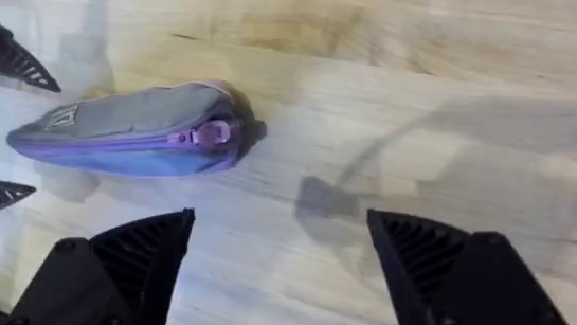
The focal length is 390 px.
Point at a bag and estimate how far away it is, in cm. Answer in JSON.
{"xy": [136, 127], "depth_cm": 30.4}
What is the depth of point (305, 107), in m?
0.354
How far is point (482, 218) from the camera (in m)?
0.318
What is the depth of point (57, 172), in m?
0.454
